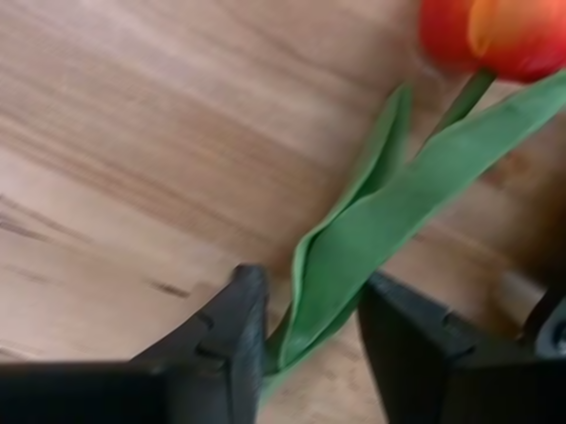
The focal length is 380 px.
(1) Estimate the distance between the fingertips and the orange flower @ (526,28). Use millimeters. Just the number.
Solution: 74
